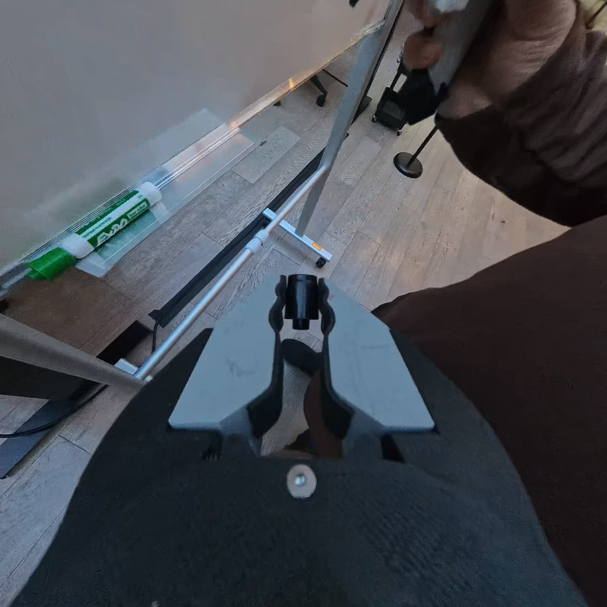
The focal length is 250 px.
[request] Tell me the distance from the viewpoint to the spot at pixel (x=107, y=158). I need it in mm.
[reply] 207 mm
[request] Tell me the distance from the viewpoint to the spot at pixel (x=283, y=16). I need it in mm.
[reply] 296 mm
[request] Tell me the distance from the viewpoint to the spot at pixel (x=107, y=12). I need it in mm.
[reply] 155 mm
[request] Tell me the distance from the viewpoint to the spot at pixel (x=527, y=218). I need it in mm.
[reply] 2151 mm
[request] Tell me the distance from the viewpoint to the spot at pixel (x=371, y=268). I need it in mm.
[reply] 1478 mm
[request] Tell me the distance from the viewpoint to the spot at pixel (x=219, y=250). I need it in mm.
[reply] 1258 mm
